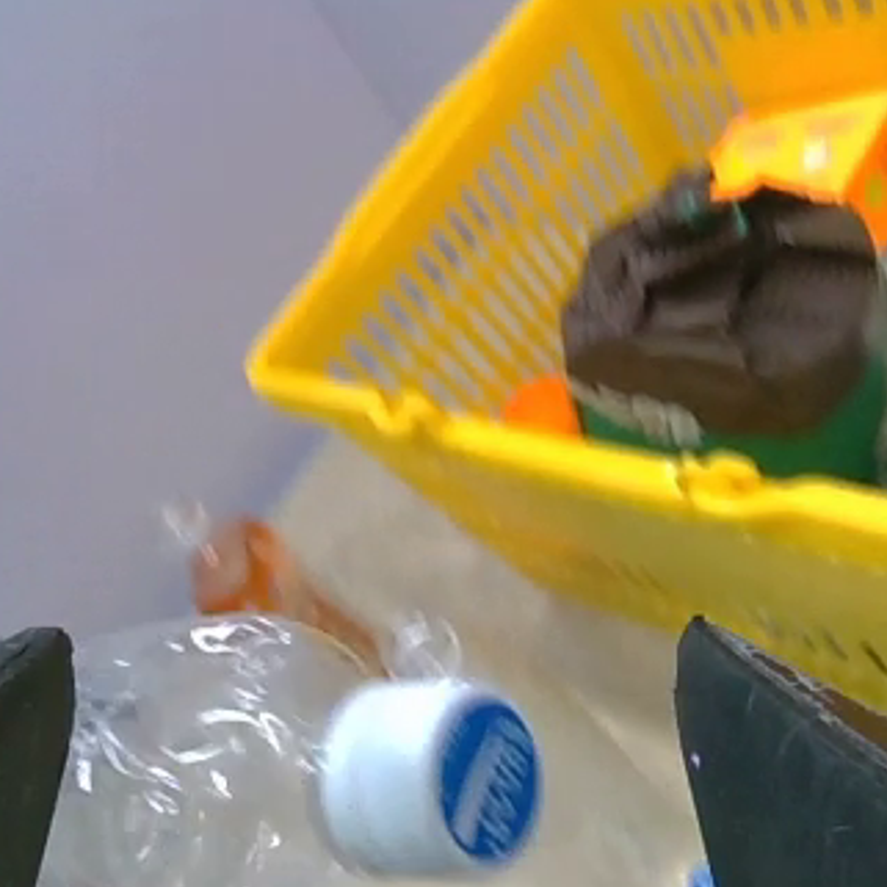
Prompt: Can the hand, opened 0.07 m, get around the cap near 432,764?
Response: Yes.

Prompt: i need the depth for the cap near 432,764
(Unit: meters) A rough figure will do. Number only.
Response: 0.16

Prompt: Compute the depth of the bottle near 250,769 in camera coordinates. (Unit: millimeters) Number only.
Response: 178

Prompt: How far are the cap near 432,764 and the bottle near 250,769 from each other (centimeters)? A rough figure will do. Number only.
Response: 4

